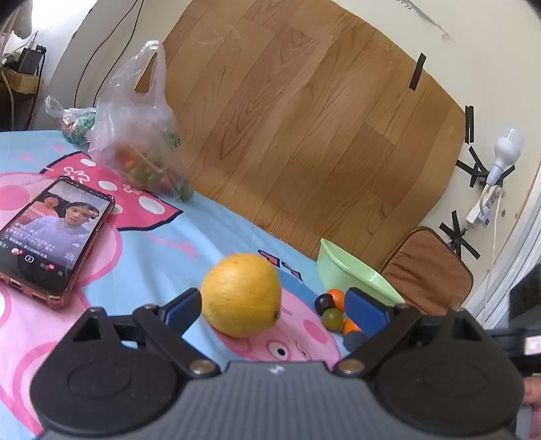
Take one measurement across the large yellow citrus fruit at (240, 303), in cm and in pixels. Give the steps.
True span ≈ 6.3 cm
Endpoints: (239, 253), (242, 338)
Apparent span = √((242 − 239)² + (338 − 253)²) = 85 px
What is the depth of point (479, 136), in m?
0.49
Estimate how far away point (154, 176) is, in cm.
31.1
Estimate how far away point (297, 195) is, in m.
0.54
